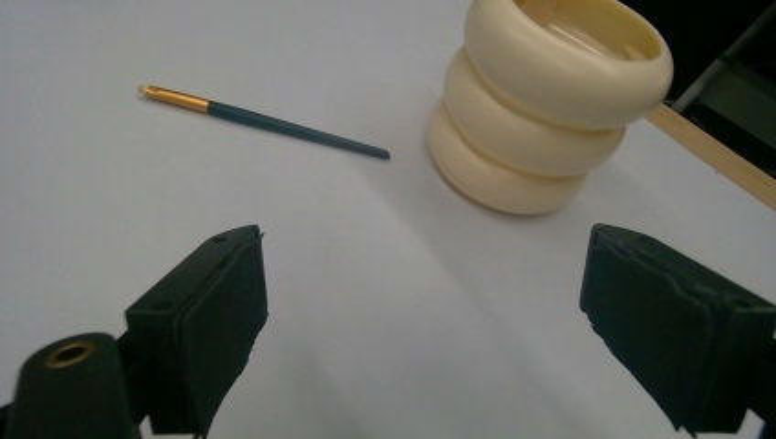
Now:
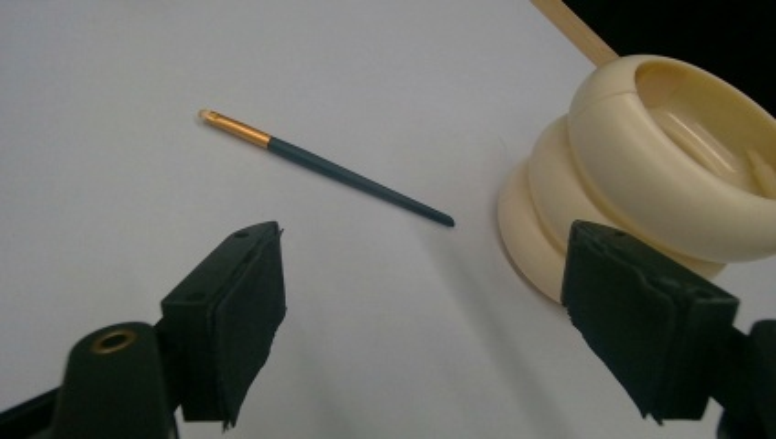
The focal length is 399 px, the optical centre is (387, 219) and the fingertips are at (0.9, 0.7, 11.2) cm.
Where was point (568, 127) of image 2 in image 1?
[467, 47]
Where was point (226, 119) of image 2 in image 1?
[165, 91]
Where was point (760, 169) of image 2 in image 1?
[634, 56]
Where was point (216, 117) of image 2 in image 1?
[156, 90]
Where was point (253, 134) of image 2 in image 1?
[192, 100]
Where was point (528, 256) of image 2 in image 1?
[461, 174]
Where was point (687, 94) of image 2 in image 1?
[568, 7]
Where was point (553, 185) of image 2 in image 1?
[466, 100]
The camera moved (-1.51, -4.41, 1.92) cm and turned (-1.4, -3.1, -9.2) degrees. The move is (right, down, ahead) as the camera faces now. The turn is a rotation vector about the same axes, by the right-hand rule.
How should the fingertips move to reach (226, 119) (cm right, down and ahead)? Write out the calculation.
Same point in image 1: (165, 91)
Lens distortion: small
With the camera's turn undone = (165, 91) rotated by (1.4, 3.1, 9.2) degrees = (214, 52)
Parallax in y = 52 - 119 = -67 px
Pixels from centre = 52 - 219 = -167 px
Depth = (focal length * move down - pixels from centre * move ahead) / parallax = (399 * (-4.41) - (-167) * 1.92) / (-67) = (-1759.59 - (-320.64)) / (-67) = -1438.95 / (-67) = 21.5 cm
Right of the camera = (x - centre x) * depth / focal length = (226 - 387) * 21.5 / 399 = -8.7 cm
Down from the camera = (y - centre y) * depth / focal length = (119 - 219) * 21.5 / 399 = -5.4 cm
From the fingertips = (right, down, depth) - fingertips = (-8.7, -5.4, 21.5) - (0.9, 0.7, 11.2) = (-9.6, -6.1, 10.3) cm
Between the fingers? no
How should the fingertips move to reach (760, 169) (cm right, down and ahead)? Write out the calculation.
Same point in image 1: (634, 56)
Lens distortion: small
With the camera's turn undone = (634, 56) rotated by (1.4, 3.1, 9.2) degrees = (693, 84)
Parallax in y = 84 - 169 = -85 px
Pixels from centre = 84 - 219 = -135 px
Depth = (focal length * move down - pixels from centre * move ahead) / parallax = (399 * (-4.41) - (-135) * 1.92) / (-85) = (-1759.59 - (-259.2)) / (-85) = -1500.39 / (-85) = 17.7 cm
Right of the camera = (x - centre x) * depth / focal length = (760 - 387) * 17.7 / 399 = 16.5 cm
Down from the camera = (y - centre y) * depth / focal length = (169 - 219) * 17.7 / 399 = -2.2 cm
From the fingertips = (right, down, depth) - fingertips = (16.5, -2.2, 17.7) - (0.9, 0.7, 11.2) = (15.6, -2.9, 6.5) cm
Between the fingers? no
